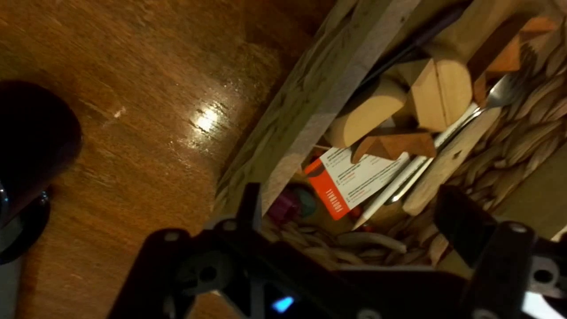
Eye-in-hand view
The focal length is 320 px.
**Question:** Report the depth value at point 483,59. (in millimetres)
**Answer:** ~252 mm

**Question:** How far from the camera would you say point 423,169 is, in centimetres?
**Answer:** ~28.9 cm

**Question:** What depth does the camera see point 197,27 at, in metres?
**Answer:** ~0.243 m

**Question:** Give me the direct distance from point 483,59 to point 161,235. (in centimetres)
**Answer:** ~26.4 cm

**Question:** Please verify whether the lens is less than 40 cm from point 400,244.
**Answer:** yes

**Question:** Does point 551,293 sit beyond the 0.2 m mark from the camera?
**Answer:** no

